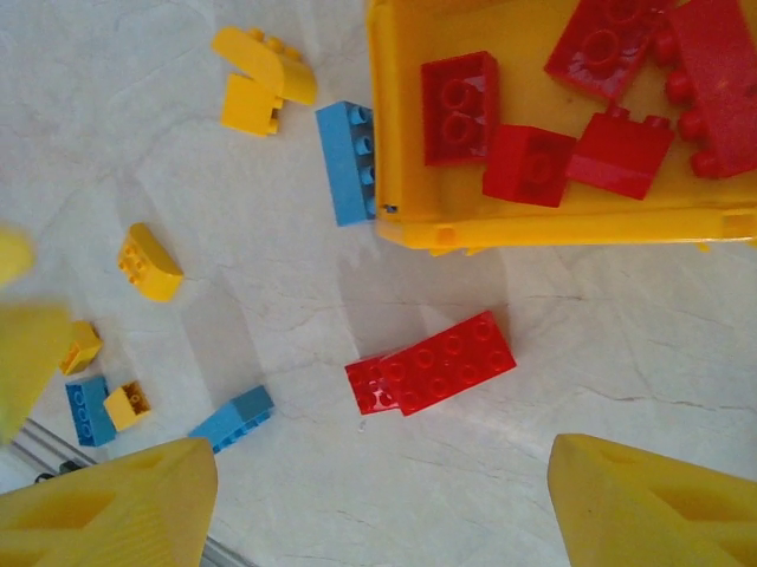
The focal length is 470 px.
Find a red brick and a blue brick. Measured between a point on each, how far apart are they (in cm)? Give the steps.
Red brick: at (432, 364), depth ~ 23.4 cm
Blue brick: at (349, 160), depth ~ 24.3 cm
Offset across the image ~ 11.4 cm
Depth offset = 24.3 - 23.4 = 0.9 cm
Distance = sqrt(offset across the image**2 + depth offset**2) = sqrt(11.4**2 + 0.9**2) = 11.4 cm
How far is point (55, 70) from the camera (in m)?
0.414
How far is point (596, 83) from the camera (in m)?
0.191
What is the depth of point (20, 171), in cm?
47.1
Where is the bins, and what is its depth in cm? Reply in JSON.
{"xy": [521, 222], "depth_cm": 16.0}
